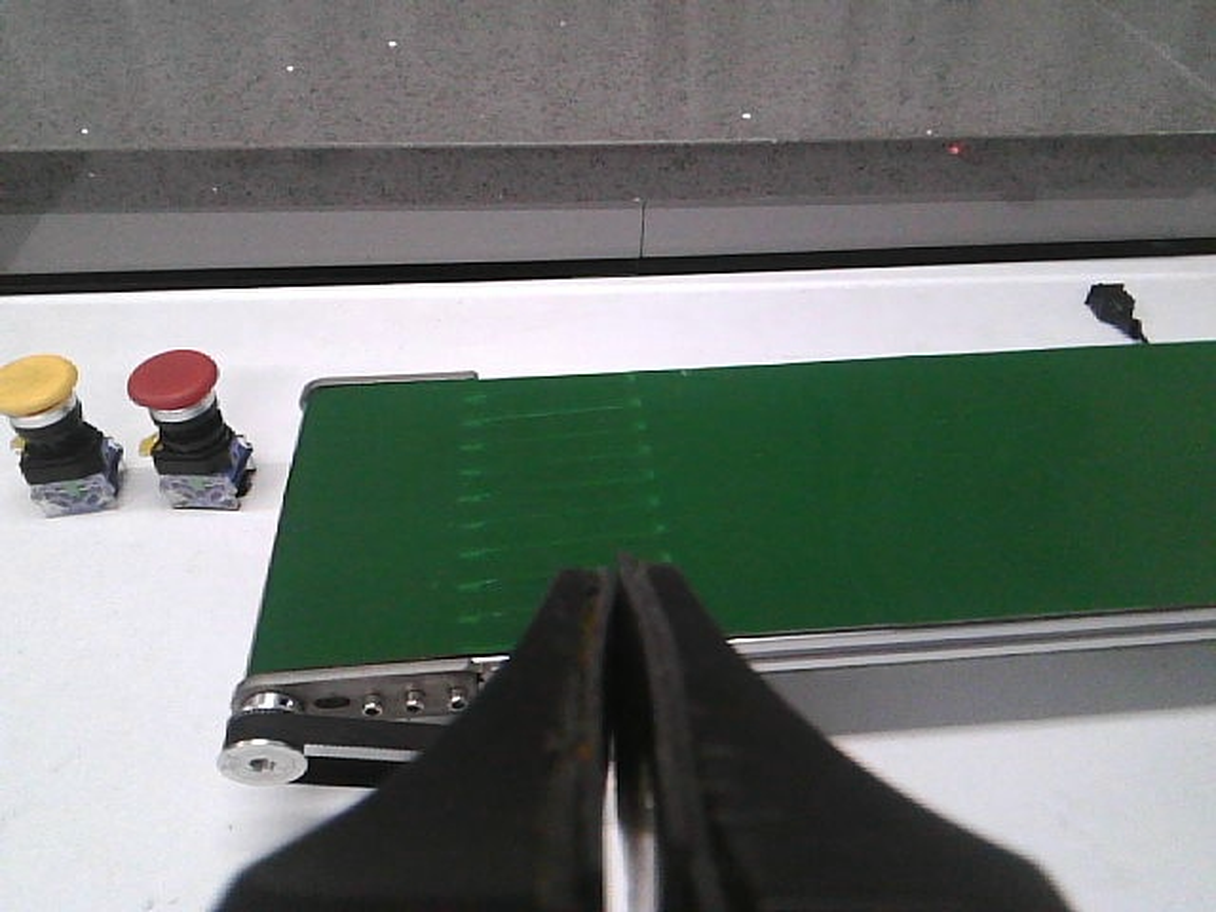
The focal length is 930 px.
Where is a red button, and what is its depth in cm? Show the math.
Pixel: (171, 380)
Edge pixels: (130, 380), (215, 380)
Size in the image = 215 - 130 = 85 px
True size: about 3.7 cm
Distance = focal length * true size / size in the image = 930 * 3.7 / 85 = 40.5 cm
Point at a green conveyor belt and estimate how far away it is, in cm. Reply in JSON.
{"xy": [884, 493], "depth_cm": 38.3}
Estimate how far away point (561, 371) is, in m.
0.543
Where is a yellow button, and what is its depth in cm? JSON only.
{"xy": [40, 380], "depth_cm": 41.8}
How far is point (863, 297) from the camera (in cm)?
60.1
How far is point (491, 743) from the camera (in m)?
0.076
